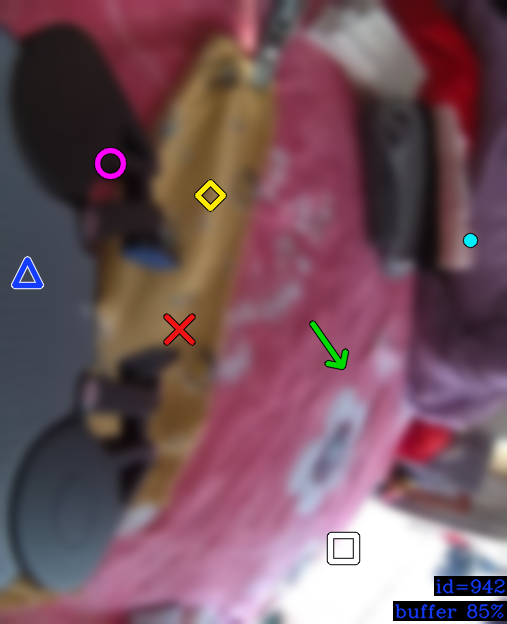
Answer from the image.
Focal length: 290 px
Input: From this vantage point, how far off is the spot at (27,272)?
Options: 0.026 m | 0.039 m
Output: 0.039 m
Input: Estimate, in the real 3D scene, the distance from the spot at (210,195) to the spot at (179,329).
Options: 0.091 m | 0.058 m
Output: 0.091 m
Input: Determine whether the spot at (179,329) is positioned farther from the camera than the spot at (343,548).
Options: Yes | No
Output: No
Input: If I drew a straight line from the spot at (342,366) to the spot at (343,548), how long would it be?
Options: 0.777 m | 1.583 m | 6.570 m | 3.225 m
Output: 3.225 m
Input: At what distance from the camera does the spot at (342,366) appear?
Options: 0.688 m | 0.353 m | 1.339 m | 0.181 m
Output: 0.353 m
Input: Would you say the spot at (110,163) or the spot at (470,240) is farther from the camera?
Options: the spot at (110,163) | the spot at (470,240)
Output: the spot at (470,240)
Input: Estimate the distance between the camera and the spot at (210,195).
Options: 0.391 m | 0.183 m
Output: 0.183 m
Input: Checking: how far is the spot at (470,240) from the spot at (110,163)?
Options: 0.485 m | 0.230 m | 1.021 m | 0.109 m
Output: 0.485 m
